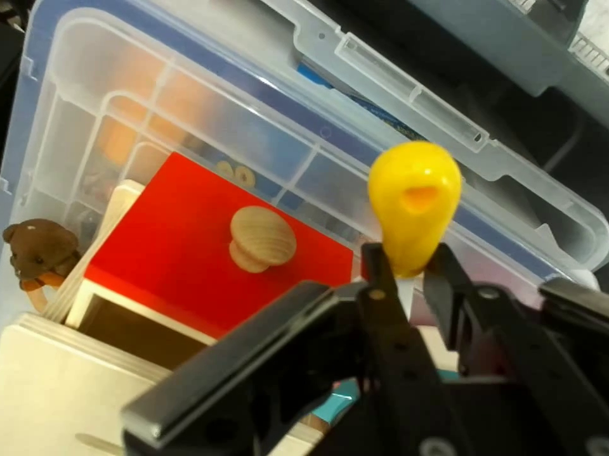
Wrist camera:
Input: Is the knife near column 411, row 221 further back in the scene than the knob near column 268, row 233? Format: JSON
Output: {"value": false}
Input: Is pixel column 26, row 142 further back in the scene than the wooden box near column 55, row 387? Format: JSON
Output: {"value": true}
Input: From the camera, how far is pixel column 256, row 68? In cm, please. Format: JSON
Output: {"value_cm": 22.9}
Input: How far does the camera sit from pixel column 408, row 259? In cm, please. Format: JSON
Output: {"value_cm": 15.9}
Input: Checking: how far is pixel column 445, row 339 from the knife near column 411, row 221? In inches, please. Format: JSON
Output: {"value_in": 1.5}
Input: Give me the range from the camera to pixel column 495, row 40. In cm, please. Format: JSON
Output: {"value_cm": 26.3}
